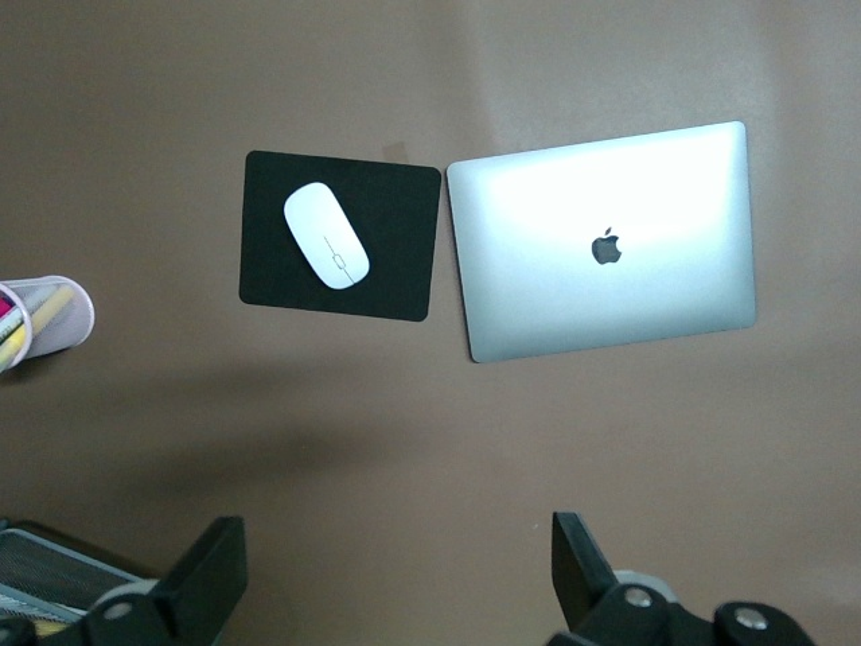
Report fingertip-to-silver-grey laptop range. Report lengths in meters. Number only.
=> 0.442
